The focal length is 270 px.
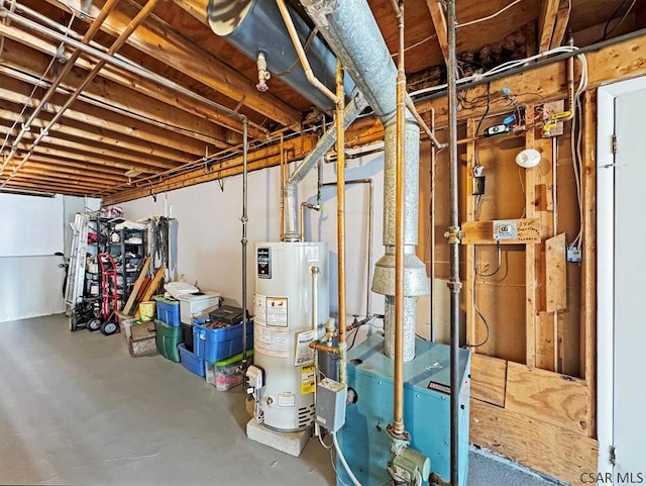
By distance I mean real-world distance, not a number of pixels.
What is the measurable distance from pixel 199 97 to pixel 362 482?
8.97 feet

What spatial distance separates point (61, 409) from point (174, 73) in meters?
2.94

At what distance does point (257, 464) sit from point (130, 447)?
3.02ft

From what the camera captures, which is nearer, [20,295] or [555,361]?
[555,361]

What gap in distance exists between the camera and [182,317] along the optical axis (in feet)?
10.9

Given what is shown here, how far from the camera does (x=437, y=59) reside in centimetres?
204

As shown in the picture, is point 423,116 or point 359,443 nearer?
point 359,443

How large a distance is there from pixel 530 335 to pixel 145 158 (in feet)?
15.5

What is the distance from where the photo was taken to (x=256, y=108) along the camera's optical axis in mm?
2332

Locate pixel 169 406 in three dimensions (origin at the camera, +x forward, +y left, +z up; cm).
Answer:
(239, 135, -143)

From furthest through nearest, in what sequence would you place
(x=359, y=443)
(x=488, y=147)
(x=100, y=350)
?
(x=100, y=350) → (x=488, y=147) → (x=359, y=443)

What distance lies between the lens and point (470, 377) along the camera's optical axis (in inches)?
75.9

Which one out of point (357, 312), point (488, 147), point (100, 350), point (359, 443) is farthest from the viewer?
point (100, 350)

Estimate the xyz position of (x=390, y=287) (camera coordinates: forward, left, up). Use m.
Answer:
(1.44, -0.35, -0.23)

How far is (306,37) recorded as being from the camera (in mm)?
1393

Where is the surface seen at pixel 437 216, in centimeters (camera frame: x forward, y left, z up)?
(212, -89, 20)

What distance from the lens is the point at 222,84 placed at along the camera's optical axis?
2023mm

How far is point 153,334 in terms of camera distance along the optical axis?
11.8 feet

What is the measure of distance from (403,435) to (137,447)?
187 centimetres

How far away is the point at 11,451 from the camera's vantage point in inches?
72.5

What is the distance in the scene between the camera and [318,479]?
1.67 m

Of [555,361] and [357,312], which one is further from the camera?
[357,312]

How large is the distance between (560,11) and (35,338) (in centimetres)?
676
